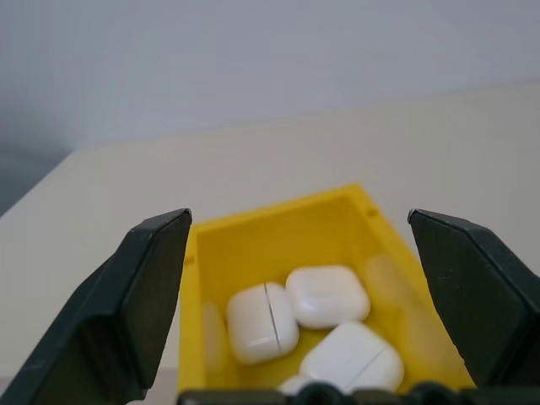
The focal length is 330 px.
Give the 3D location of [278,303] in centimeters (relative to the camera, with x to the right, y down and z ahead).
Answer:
(0.5, 5.9, 19.8)

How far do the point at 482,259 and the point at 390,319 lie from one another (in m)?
0.117

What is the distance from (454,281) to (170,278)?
69 millimetres

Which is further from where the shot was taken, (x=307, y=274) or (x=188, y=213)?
(x=307, y=274)

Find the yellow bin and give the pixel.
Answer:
[254, 245]

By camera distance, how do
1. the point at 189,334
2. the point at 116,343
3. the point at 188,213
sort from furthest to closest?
the point at 189,334 → the point at 188,213 → the point at 116,343

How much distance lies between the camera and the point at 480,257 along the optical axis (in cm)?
7.0

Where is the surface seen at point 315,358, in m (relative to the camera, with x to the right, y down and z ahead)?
(0.022, 0.078, 0.167)

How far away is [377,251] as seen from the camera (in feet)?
0.567

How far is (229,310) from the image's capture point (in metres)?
0.205

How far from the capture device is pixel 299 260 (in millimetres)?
219

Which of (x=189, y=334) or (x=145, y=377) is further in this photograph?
(x=189, y=334)

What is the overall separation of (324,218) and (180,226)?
0.130 meters

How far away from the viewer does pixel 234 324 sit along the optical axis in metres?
0.195

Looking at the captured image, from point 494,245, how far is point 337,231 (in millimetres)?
141

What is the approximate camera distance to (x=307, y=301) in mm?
192

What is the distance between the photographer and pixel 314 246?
21.6cm

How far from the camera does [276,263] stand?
0.217m
